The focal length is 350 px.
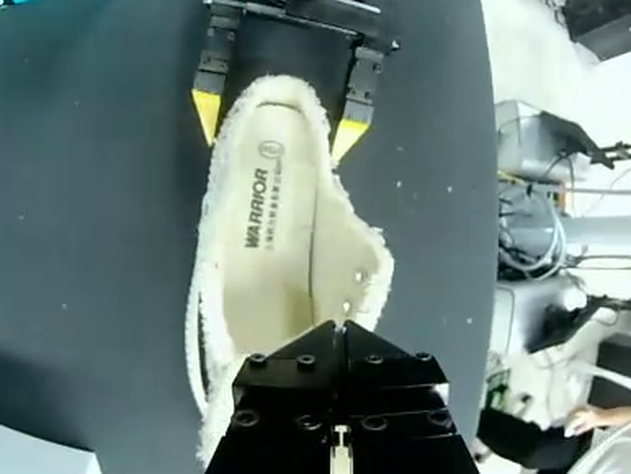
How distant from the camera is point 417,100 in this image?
11.05 inches

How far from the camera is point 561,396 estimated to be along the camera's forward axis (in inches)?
55.76

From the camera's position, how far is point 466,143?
0.30 meters

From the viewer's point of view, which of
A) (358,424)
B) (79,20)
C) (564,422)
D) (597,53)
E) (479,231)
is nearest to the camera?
(358,424)

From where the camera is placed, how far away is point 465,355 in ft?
1.00

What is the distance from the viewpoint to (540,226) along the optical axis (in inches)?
35.81

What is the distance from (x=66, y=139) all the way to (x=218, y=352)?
19.3 centimetres

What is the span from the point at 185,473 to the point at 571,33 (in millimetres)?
2361

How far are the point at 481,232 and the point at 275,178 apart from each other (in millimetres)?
204

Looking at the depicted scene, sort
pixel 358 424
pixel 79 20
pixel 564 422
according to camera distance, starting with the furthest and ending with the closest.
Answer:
pixel 564 422, pixel 79 20, pixel 358 424

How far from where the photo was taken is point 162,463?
0.23m

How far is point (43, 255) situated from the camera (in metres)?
0.20

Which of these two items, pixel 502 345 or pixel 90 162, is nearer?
pixel 90 162

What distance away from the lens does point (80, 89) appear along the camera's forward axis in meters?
0.20

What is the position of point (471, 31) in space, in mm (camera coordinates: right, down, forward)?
(170, -223, 302)

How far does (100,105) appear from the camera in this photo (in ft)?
0.68

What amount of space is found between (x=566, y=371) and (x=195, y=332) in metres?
1.97

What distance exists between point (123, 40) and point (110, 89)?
0.141 feet

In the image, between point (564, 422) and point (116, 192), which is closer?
point (116, 192)

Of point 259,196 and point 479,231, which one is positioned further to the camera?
point 479,231

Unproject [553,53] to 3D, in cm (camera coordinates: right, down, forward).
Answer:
(132.2, -99.8, 138.4)

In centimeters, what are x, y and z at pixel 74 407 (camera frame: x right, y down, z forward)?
(-19.7, 14.4, 20.5)

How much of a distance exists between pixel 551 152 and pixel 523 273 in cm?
39.3
